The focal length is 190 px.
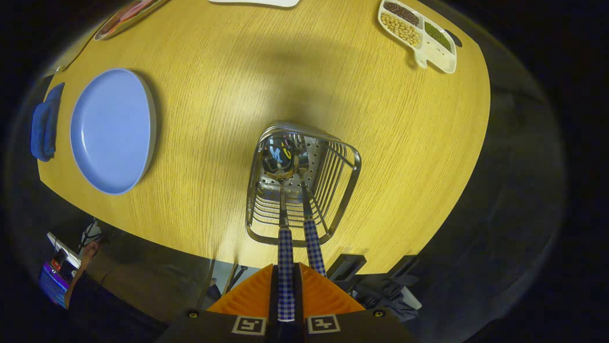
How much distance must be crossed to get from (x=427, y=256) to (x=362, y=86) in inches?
17.62

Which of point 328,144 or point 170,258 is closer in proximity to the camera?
point 328,144

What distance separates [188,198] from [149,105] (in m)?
0.159

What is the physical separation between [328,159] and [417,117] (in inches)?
6.13

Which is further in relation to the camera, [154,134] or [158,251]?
[158,251]

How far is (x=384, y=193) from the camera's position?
0.906ft

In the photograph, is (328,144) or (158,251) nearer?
(328,144)

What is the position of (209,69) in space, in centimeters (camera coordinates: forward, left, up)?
(17.6, 10.8, 14.6)

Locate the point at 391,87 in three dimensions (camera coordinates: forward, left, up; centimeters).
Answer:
(21.2, -11.5, 13.0)

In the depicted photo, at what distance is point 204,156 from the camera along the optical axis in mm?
218

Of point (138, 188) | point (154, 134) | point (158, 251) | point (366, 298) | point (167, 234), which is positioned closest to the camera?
point (154, 134)

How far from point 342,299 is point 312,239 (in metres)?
0.071

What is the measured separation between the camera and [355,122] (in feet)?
0.744

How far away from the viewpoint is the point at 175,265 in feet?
1.116

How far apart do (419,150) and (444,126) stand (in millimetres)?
74

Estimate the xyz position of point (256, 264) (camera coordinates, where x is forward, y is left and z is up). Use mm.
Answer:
(299, 86, -191)

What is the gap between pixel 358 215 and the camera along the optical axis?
11.27 inches

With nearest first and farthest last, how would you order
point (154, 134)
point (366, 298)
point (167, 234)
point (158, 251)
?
point (154, 134) → point (167, 234) → point (158, 251) → point (366, 298)

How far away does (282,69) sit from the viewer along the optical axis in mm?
191

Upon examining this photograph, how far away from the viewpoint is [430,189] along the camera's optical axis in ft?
0.953

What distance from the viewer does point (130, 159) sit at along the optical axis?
189mm

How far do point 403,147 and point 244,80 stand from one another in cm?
23.0

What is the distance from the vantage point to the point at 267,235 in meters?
0.279
